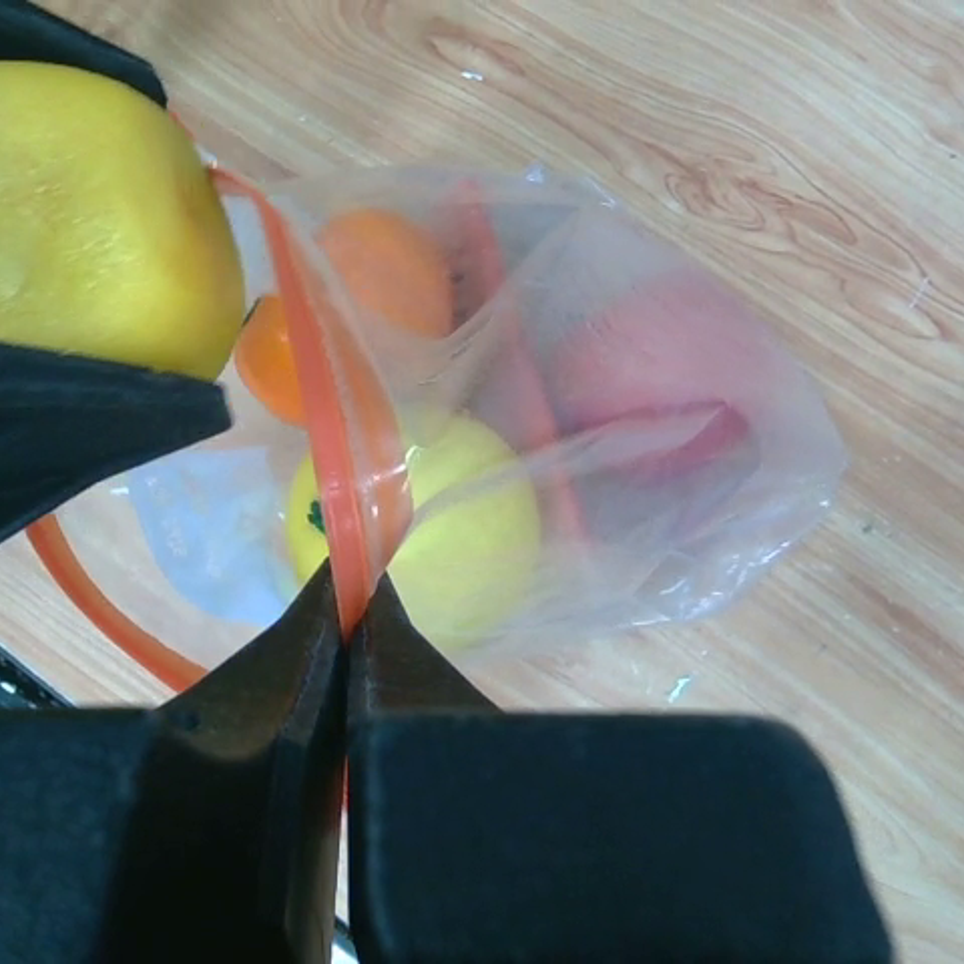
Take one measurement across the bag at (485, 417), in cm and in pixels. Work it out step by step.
Real size ≈ 21.3 cm
Endpoints: (482, 654), (489, 174)
Size in the image = √((489 - 482)² + (654 - 174)²) = 480 px
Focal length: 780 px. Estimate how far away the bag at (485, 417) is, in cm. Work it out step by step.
Distance from the camera = focal length × real size / size in the image = 780 × 21.3 / 480 = 34.6 cm
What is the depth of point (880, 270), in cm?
32.4
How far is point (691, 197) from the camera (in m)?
0.34
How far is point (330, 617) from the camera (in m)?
0.11
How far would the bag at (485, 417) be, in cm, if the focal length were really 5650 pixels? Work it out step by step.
Distance from the camera = focal length × real size / size in the image = 5650 × 21.3 / 480 = 250.7 cm
